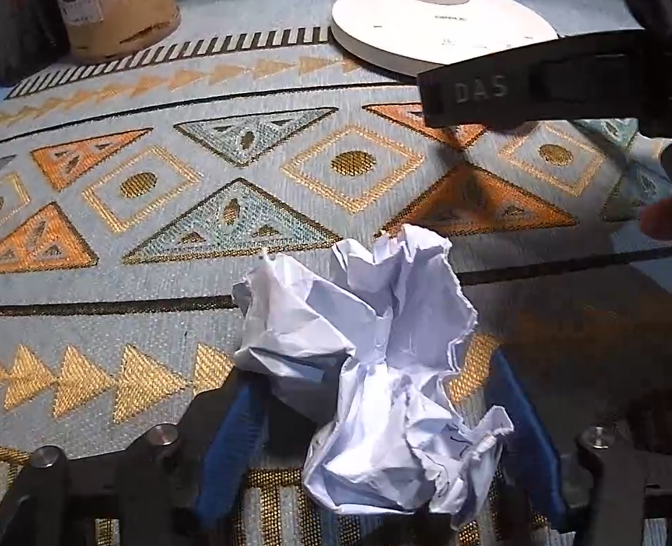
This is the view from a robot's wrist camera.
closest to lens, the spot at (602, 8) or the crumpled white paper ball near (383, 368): crumpled white paper ball near (383, 368)
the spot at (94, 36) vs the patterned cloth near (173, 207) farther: spot at (94, 36)
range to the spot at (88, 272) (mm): 155
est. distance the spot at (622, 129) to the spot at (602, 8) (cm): 22.1
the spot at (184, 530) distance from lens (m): 0.064
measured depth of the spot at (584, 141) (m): 0.193
